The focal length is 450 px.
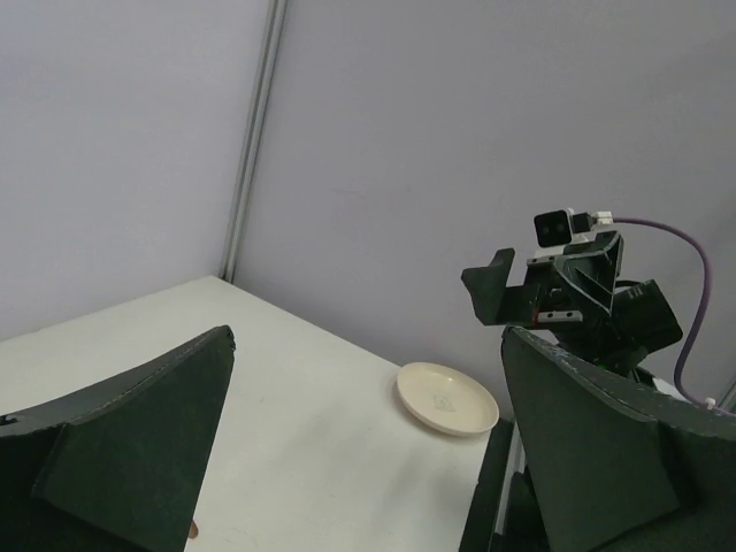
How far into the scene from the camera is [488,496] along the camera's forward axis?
2.143 feet

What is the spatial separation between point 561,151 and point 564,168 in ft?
0.10

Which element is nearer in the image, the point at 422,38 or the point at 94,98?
the point at 94,98

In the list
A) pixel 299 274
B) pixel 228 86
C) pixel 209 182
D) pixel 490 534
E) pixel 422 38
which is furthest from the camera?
pixel 299 274

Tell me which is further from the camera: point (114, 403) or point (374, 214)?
point (374, 214)

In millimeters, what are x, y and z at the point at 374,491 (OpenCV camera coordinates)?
(5, 277, 598)

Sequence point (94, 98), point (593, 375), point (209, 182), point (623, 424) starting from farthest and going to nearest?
point (209, 182) → point (94, 98) → point (593, 375) → point (623, 424)

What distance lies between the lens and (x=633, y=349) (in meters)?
0.49

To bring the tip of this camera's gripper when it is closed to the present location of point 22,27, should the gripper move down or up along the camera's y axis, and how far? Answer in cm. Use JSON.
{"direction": "up", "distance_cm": 32.6}

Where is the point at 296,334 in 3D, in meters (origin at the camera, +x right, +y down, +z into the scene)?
(-0.150, 0.102, 0.910)

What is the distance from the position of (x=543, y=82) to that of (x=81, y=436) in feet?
2.76

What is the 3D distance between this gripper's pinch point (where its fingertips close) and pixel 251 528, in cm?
45.1

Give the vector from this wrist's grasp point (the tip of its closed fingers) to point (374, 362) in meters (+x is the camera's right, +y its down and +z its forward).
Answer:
(0.009, 0.141, 0.747)

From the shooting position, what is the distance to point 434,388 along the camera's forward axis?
867 millimetres

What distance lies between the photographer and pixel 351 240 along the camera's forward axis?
3.177 ft

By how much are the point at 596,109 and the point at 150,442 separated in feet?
2.71

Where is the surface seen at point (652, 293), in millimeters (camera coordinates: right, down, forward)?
(296, 11, 470)

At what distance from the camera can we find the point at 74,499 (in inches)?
2.76

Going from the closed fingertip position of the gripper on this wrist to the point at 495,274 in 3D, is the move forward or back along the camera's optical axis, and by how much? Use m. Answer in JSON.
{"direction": "forward", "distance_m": 0.336}

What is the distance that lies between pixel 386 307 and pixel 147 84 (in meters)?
0.59

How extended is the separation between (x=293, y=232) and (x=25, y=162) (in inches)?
20.35

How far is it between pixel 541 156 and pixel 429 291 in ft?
1.07

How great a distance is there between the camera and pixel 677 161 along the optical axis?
2.311 ft

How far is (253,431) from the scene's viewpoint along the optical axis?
24.77 inches

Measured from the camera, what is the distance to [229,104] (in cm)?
90.1

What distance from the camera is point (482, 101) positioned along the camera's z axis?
31.47 inches

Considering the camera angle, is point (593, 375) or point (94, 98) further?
point (94, 98)
